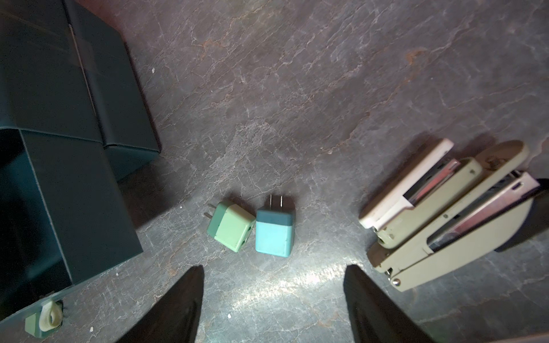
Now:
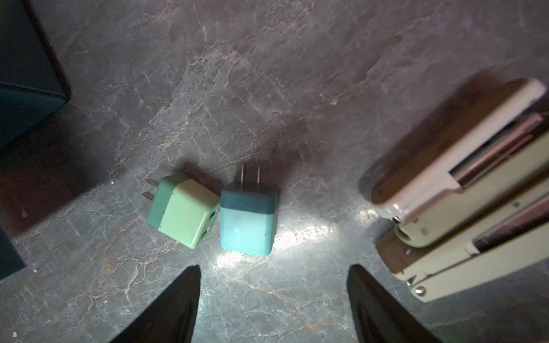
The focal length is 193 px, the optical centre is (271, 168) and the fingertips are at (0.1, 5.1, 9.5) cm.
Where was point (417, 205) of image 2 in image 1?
[386, 219]
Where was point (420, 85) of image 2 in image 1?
[385, 141]
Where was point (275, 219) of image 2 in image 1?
[293, 231]
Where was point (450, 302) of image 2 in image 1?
[430, 301]
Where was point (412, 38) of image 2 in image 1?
[376, 113]
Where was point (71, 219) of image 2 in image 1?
[149, 234]
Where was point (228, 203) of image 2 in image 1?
[261, 218]
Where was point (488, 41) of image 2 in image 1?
[424, 114]
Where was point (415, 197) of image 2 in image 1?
[383, 212]
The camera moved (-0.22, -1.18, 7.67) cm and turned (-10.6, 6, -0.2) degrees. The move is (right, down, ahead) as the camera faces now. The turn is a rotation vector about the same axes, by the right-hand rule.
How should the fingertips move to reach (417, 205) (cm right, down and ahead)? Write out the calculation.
In image 1: (386, 219)
Lens distortion: small
With the camera's turn undone = (386, 219) rotated by (10.6, -6, 0.2) degrees = (357, 181)
Parallax in x = 357 - 417 = -60 px
Pixels from centre = 357 - 271 = 86 px
Depth = (focal length * move right - pixels from centre * move ahead) / parallax = (193 * (-0.22) - 86 * 7.67) / (-60) = (-42.46 - 659.62) / (-60) = -702.08 / (-60) = 11.7 cm
Right of the camera: about 8.9 cm
Down from the camera: about 2.1 cm
Offset = (right, down, depth) - fingertips = (8.9, 2.1, 11.7) - (0.1, 5.1, 9.5) = (8.8, -3.0, 2.2) cm
If I closed now, would that point be between the fingertips? no
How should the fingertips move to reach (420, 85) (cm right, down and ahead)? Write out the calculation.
In image 1: (385, 141)
Lens distortion: small
With the camera's turn undone = (385, 141) rotated by (10.6, -6, 0.2) degrees = (363, 106)
Parallax in x = 363 - 420 = -57 px
Pixels from centre = 363 - 271 = 92 px
Depth = (focal length * move right - pixels from centre * move ahead) / parallax = (193 * (-0.22) - 92 * 7.67) / (-57) = (-42.46 - 705.64) / (-57) = -748.1 / (-57) = 13.1 cm
Right of the camera: about 10.2 cm
Down from the camera: about -5.3 cm
Offset = (right, down, depth) - fingertips = (10.2, -5.3, 13.1) - (0.1, 5.1, 9.5) = (10.1, -10.4, 3.6) cm
If I closed now, would that point be between the fingertips? no
